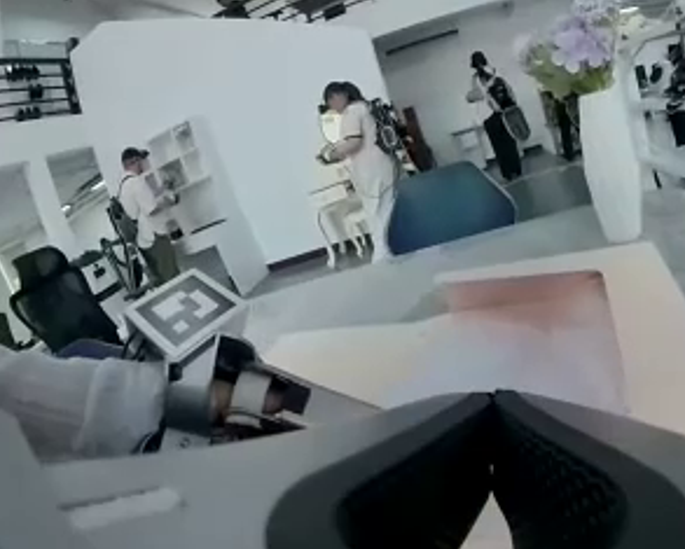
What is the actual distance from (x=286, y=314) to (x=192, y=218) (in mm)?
3966

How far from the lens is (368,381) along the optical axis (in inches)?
15.21

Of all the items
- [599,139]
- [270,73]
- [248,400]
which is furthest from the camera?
[270,73]

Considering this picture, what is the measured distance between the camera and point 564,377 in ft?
0.771

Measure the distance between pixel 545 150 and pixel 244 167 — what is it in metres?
4.220

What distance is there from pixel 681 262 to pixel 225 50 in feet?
14.317

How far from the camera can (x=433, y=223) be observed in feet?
3.768

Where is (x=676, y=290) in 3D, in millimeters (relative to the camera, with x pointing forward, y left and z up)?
(184, -241, -22)

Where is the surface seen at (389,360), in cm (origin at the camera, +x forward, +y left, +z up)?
(40.5, -4.9, -9.8)

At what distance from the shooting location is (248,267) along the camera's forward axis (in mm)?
4180

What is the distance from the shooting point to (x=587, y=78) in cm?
30.6

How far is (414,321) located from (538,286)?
18.5cm

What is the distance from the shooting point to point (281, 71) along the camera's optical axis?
347.0 cm

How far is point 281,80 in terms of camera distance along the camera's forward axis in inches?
138.14

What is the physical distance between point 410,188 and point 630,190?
909 mm

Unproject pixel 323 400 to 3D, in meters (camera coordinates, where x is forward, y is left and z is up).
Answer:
(0.238, 0.015, -0.081)

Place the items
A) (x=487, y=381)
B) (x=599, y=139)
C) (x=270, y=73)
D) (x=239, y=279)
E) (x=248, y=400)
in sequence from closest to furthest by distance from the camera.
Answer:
1. (x=248, y=400)
2. (x=487, y=381)
3. (x=599, y=139)
4. (x=270, y=73)
5. (x=239, y=279)

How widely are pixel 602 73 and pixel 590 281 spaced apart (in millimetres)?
265

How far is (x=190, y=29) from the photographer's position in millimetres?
3537

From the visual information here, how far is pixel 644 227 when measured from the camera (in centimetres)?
38.2

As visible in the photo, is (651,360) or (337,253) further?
(337,253)
